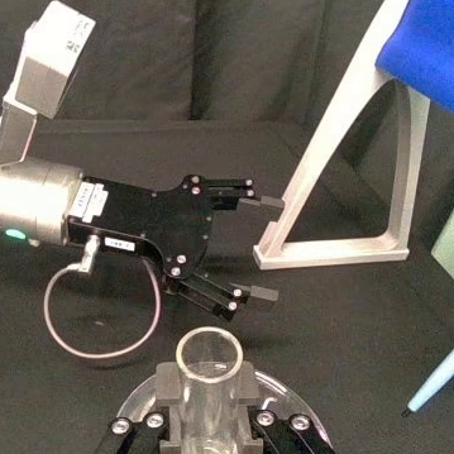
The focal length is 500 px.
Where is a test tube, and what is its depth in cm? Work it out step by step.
Pixel: (209, 353)
Opposite edges: (180, 402), (237, 402)
Size in the image = 237 - 180 = 57 px
Actual size ≈ 1.6 cm
Distance = focal length × actual size / size in the image = 500 × 1.6 / 57 = 14.0 cm
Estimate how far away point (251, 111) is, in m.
0.812
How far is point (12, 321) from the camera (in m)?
0.415
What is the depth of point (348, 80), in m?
0.408
